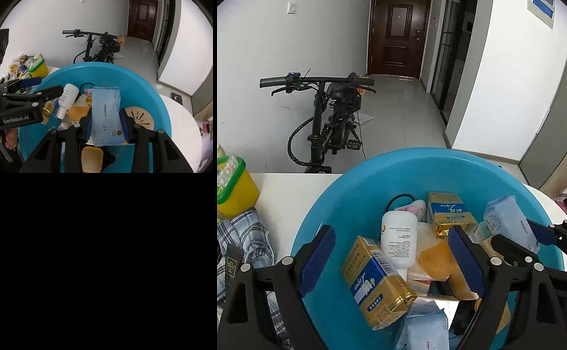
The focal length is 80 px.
Q: Report the point-to-point distance between the white bottle at pixel (67,98) and the blue basin at pixel (139,78). I need it in inches.
A: Approximately 7.1 inches
Q: How far is the surface at (156,137) from me, looking through this camera (inches)?
A: Approximately 2.3 inches
Q: nearer the camera? the pale blue wipes pack at pixel (106,114) or the surface at (165,67)
A: The pale blue wipes pack at pixel (106,114)
Q: I'd like the distance from the camera to the surface at (143,58). I need it in inches.
A: Approximately 73.0 inches
Q: How far is the surface at (76,47) beyond the tan round lid at pixel (141,118) as seen from the camera (inches)?
A: Approximately 31.0 inches
Q: what is distance of the white bottle at pixel (67,98) to the camera
I need it in inches.
A: Approximately 6.8 inches
